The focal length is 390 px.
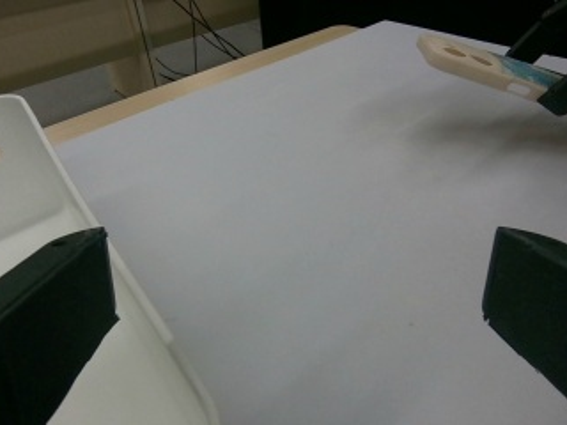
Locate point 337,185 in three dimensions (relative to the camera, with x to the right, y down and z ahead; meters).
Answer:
(0.044, -0.022, 0.317)

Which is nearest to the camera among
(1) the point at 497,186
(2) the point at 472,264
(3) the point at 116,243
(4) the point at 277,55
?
(2) the point at 472,264

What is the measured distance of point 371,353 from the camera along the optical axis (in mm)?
206

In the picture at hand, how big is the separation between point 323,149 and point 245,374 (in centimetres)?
22.2

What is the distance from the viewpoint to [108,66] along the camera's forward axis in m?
2.01

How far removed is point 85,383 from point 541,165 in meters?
0.37

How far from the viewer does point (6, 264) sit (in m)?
0.26

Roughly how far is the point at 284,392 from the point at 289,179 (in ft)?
0.58

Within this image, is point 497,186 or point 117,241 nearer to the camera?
point 117,241

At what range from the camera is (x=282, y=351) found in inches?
8.19

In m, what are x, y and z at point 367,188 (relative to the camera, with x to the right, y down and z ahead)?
(0.067, -0.019, 0.313)

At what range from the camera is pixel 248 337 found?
0.21m

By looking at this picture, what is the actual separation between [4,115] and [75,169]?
102mm

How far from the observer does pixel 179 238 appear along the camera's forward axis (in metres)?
0.28

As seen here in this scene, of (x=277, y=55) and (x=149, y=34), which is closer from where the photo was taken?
(x=277, y=55)

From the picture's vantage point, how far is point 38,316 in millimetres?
64

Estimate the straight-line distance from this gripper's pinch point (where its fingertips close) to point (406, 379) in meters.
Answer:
0.13

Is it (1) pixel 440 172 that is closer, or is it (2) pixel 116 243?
(2) pixel 116 243

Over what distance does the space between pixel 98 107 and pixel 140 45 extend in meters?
0.56

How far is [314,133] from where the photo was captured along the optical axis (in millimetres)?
381

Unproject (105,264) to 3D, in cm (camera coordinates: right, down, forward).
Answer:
(-4.1, 1.2, 8.6)

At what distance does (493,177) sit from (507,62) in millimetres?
92

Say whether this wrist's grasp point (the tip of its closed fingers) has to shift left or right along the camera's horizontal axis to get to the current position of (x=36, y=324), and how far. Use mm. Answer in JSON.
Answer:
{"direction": "left", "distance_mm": 47}

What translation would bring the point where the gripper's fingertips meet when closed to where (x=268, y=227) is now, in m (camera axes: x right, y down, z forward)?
(-0.016, 0.003, 0.168)

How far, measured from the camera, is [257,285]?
0.24m

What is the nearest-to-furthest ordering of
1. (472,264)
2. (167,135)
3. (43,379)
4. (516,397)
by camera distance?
(43,379), (516,397), (472,264), (167,135)

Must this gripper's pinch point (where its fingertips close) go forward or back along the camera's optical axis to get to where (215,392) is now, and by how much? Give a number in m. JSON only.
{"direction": "forward", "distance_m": 0.078}
